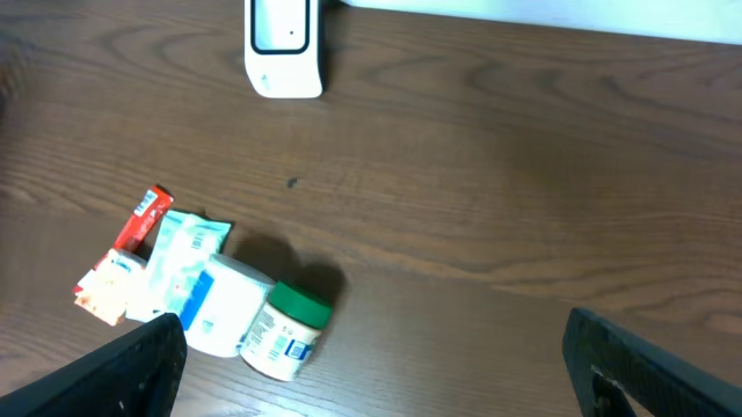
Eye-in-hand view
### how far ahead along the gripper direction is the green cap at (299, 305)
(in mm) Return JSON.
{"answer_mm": 225}

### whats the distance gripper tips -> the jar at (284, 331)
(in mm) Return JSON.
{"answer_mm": 295}

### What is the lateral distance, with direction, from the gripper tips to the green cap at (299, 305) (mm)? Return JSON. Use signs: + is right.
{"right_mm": -68}

